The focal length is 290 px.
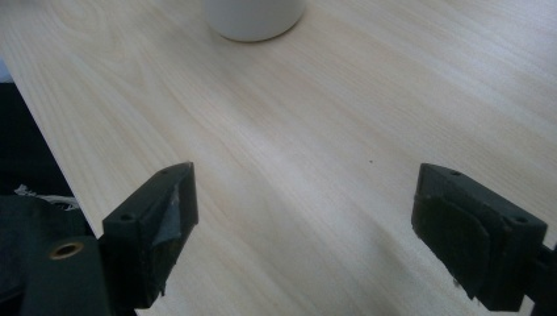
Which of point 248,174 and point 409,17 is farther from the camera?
point 409,17

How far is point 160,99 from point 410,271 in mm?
162

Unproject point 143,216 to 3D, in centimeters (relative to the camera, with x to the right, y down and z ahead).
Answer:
(-3.0, 1.3, 6.3)

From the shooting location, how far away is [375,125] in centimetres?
15.2

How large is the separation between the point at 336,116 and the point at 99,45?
0.179 meters

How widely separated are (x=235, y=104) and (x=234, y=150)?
0.031m

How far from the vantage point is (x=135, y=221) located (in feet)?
0.200

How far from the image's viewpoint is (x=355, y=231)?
127 millimetres

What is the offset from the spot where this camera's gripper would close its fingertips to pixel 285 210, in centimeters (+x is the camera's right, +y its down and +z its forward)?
(-0.5, 1.8, 2.3)

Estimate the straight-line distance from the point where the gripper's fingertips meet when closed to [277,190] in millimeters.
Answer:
30

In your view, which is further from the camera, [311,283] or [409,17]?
[409,17]

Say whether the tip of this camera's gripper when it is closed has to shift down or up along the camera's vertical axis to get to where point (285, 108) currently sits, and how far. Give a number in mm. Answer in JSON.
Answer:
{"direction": "up", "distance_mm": 34}

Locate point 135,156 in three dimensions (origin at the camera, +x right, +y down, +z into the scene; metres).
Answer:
(-0.078, -0.001, 0.157)

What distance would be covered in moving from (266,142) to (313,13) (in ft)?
0.352

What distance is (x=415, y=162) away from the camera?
140 mm

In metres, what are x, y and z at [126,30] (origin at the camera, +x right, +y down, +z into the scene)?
(-0.112, -0.094, 0.210)

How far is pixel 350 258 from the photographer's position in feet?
0.401

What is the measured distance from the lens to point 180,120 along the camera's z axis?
0.542ft

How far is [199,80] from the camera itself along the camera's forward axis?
178 mm

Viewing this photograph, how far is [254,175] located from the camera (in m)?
0.145

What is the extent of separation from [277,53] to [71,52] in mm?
151

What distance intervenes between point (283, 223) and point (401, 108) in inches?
3.51

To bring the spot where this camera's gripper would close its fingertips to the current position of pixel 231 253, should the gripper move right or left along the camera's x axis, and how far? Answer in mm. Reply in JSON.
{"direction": "left", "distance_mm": 29}

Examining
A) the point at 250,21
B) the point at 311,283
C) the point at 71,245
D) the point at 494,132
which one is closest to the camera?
the point at 71,245

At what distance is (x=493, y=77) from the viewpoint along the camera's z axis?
0.521 ft

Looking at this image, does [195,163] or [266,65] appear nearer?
[195,163]

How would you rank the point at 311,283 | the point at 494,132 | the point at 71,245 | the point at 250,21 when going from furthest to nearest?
the point at 250,21
the point at 494,132
the point at 311,283
the point at 71,245
